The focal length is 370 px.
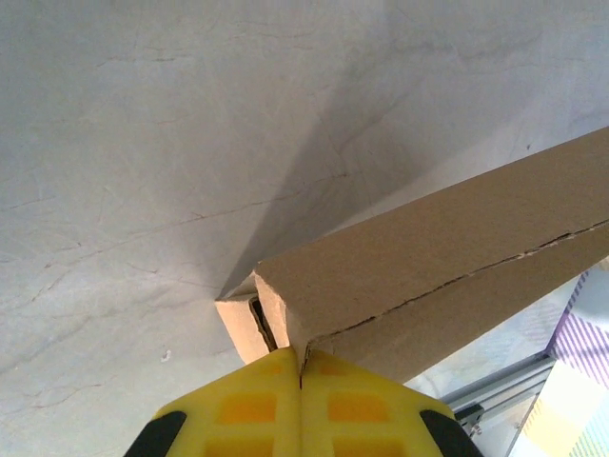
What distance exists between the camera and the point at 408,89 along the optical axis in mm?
243

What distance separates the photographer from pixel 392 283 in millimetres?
105

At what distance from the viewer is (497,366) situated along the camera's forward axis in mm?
518

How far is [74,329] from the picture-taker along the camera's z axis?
194mm

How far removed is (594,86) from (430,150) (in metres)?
0.221

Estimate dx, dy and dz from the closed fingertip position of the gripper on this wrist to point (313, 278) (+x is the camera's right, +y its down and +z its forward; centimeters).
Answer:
(0.3, -2.1, 1.5)

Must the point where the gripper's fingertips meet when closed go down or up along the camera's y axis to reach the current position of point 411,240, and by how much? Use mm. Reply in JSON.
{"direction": "up", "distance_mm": 32}

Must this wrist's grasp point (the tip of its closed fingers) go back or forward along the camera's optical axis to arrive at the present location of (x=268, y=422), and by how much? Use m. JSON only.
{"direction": "back", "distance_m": 0.031}

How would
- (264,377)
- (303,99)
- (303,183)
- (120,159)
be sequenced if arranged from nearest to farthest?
(264,377) < (120,159) < (303,99) < (303,183)

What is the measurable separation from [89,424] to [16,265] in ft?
0.370

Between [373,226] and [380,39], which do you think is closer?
[373,226]

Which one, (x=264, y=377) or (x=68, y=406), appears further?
(x=68, y=406)

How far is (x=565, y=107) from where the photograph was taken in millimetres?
348

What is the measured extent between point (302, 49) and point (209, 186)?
0.087 metres

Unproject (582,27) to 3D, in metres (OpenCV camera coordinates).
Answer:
(0.239, -0.171, 0.312)

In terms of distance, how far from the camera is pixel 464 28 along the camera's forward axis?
9.73 inches

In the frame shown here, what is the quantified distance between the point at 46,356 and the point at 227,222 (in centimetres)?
11.7

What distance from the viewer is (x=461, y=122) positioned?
282mm

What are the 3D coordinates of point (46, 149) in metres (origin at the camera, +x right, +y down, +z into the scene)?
(-0.107, -0.034, 0.157)

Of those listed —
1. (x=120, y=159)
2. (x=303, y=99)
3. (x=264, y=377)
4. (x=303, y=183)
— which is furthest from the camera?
(x=303, y=183)

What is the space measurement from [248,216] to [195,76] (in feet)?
0.266

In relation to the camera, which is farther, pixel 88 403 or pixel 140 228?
pixel 88 403

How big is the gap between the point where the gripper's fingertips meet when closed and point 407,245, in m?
0.053

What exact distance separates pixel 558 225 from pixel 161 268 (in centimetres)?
18.4

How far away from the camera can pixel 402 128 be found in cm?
25.4

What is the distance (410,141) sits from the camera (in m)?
0.262

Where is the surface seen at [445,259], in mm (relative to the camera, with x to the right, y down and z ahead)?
(45, 9, 114)
